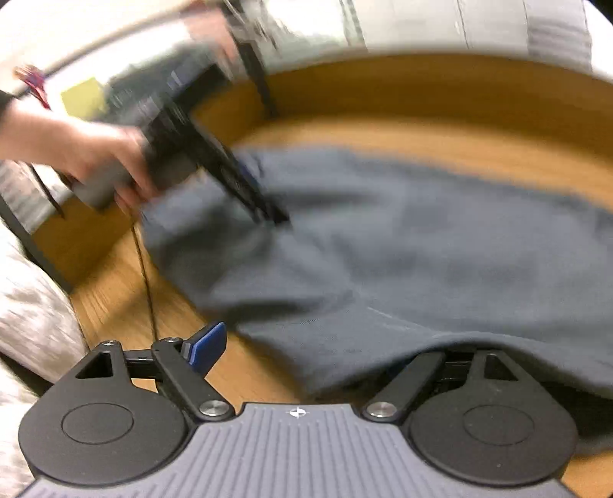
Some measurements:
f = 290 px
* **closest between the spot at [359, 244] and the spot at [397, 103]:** the spot at [359, 244]
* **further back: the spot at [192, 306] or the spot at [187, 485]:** the spot at [192, 306]
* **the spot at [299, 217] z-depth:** 267 mm
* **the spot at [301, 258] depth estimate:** 229 mm
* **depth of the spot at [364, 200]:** 255 mm
